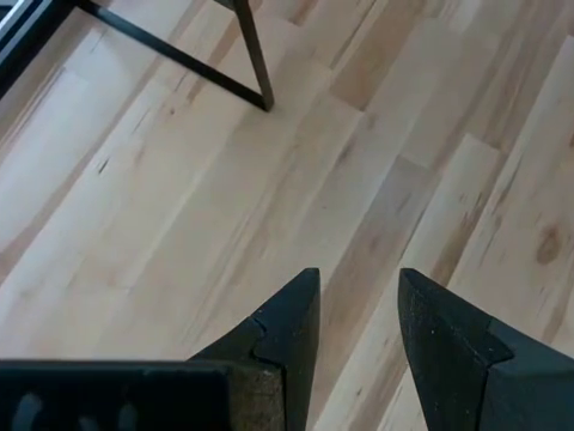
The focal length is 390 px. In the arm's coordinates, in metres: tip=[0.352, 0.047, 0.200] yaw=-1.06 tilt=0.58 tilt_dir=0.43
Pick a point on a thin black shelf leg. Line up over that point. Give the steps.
Thin black shelf leg: pixel (257, 72)
Spot straight below the gripper: (330, 302)
Gap right in the image ≈ -0.054 m
Gap up in the image ≈ 0.156 m
Image right, in the arm's axes = (cos(yaw), sin(yaw)) = (cos(-1.06), sin(-1.06)) = (0.489, -0.872)
Image up, in the arm's axes = (-sin(yaw), cos(yaw)) = (0.872, 0.489)
Move = gap right * image right + gap up * image up = -0.054 * (0.489, -0.872) + 0.156 * (0.872, 0.489) = (0.110, 0.123) m
Target = tip + move = (0.352, 0.047) + (0.110, 0.123) = (0.462, 0.170) m
Length of the move = sqrt(0.110^2 + 0.123^2) = 0.165 m
Lined up before the move (within 0.02 m)? 0.165 >= 0.02, so no
